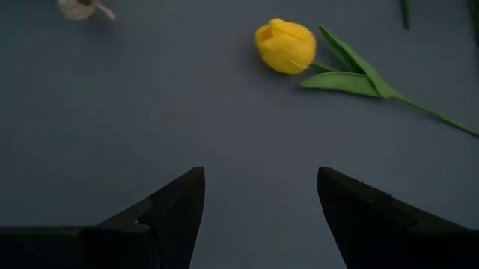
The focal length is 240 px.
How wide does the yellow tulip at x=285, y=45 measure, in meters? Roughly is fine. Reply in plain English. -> I'd estimate 0.04 metres.
